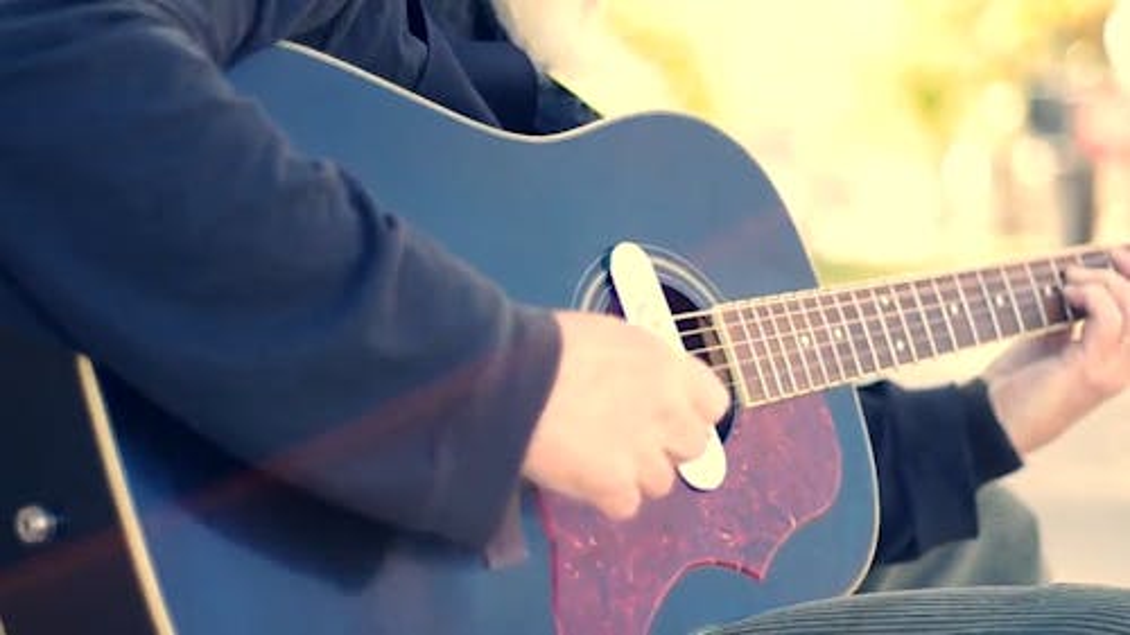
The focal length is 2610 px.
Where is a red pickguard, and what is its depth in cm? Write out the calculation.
Location: (694, 523)
Opposite edges: (554, 604), (835, 441)
Size in the image = √((835 − 554)² + (604 − 441)²) = 325 px
Physical size ≈ 18.1 cm
Depth = focal length × physical size / size in the image = 2610 × 18.1 / 325 = 145.4 cm
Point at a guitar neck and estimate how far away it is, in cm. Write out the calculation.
Location: (887, 322)
Opposite edges: (724, 362), (1108, 267)
Size in the image = √((1108 − 724)² + (362 − 267)²) = 396 px
Physical size ≈ 24.1 cm
Depth = focal length × physical size / size in the image = 2610 × 24.1 / 396 = 158.8 cm
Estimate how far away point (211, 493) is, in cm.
121.9
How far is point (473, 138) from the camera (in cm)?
139.3
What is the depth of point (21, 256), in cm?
116.8
